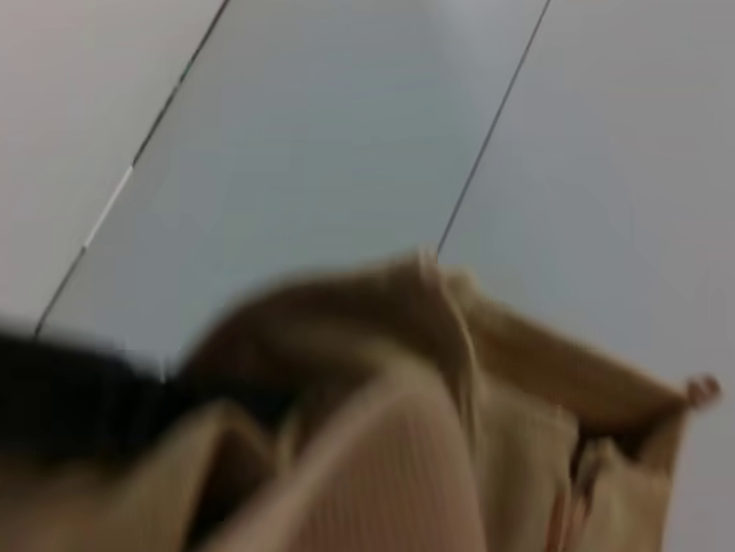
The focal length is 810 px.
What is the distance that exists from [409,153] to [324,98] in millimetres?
116

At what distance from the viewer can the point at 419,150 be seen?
64.7 cm

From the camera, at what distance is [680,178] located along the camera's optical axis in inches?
21.17

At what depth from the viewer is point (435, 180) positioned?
0.63 meters

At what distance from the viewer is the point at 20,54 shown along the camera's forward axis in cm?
70.9

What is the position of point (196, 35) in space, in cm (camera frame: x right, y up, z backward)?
(-17.4, 24.4, -83.2)

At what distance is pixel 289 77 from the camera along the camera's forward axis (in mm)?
754

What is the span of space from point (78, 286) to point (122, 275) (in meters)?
0.05

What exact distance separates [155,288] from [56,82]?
0.696ft

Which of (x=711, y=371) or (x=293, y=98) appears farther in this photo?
(x=293, y=98)

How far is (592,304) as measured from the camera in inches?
20.59

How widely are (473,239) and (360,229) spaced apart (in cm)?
9.5

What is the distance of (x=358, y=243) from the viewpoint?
0.63 metres

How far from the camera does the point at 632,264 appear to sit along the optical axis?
52.5 centimetres

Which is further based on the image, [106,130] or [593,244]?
[106,130]

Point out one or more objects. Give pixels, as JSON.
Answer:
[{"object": "bag", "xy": [392, 473]}]

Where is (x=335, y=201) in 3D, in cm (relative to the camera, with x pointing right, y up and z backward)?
(-2.6, 6.0, -65.8)

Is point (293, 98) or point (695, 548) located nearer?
point (695, 548)
